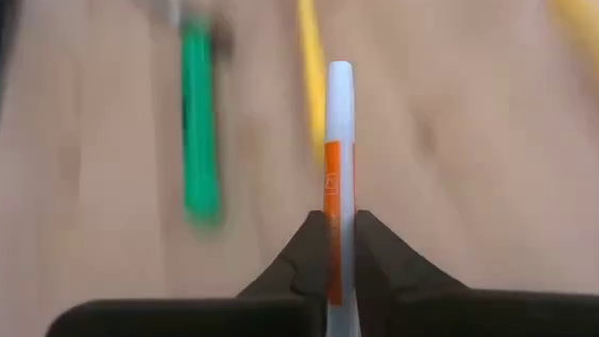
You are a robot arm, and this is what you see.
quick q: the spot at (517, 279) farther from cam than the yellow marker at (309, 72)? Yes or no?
no
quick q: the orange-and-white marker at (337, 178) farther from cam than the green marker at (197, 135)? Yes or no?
no
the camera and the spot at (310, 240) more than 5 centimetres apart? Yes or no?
yes
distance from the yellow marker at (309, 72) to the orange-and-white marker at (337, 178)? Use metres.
0.109 metres
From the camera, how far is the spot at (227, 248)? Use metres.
0.163 metres
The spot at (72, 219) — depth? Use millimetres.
178 millimetres
